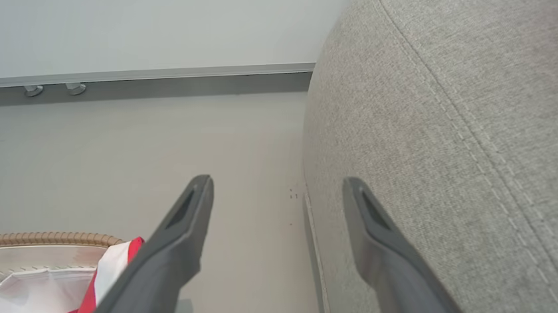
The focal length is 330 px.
**Question:** Using depth, how far is the wall baseboard at pixel (107, 76) from the seat at pixel (471, 121)?
**Answer:** Around 0.623 m

**Question:** Please tell me the depth of the spot at (287, 117) as seen from the camera.
**Answer:** Around 0.625 m

**Question:** Depth to the wall baseboard at pixel (107, 76), please.
**Answer:** Around 0.599 m

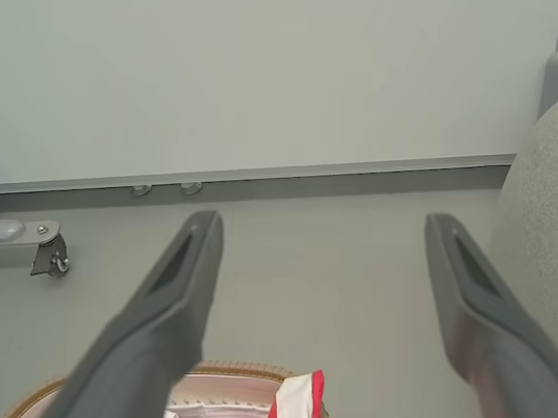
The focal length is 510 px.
**Question:** Using depth, how far is the spot at (159, 380) from the spot at (546, 134)?
**Answer:** Around 0.393 m

**Question:** Please tell me the depth of the spot at (61, 263) as seen from the camera.
**Answer:** Around 0.791 m

**Question:** Depth to the spot at (159, 380), please.
**Answer:** Around 0.080 m

